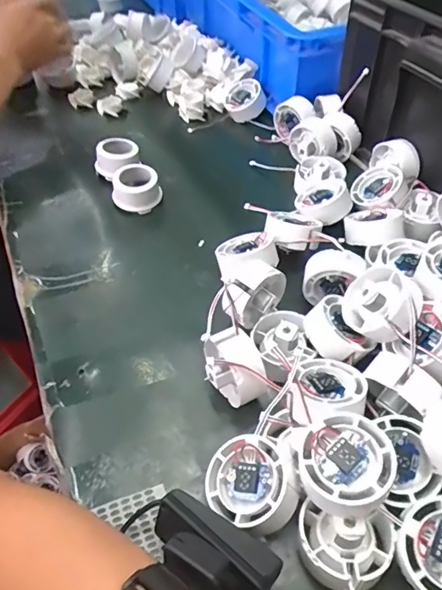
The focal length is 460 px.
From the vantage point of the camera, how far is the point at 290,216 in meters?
0.463

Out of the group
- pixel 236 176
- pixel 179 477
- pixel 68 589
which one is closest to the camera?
pixel 68 589

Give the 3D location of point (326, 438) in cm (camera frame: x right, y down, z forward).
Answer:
(6.3, 8.7, 27.9)

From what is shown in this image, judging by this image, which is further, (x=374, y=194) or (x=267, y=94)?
(x=267, y=94)

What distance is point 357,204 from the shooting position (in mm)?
479

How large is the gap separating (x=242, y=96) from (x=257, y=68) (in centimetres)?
5.9

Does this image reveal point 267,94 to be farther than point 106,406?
Yes

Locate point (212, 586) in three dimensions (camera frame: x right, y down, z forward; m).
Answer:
(-0.004, 0.142, 0.224)

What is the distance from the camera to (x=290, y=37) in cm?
53.8

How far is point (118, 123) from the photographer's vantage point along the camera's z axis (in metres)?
0.658

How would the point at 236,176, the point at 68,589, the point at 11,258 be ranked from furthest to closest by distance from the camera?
the point at 236,176
the point at 11,258
the point at 68,589

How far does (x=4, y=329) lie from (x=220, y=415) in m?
0.697

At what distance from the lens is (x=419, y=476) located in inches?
11.40

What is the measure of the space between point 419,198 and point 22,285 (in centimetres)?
40.0

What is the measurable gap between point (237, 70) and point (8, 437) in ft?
2.452

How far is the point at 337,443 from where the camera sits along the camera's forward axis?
275 mm

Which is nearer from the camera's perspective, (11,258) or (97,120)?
(11,258)

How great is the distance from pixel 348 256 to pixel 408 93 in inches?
8.75

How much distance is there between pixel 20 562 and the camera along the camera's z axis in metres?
0.238

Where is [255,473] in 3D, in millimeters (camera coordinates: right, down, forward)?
(21, 110, 284)

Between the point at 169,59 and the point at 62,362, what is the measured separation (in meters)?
0.527

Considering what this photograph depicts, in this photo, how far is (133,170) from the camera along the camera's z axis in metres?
0.515

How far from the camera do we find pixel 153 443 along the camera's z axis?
1.096 feet
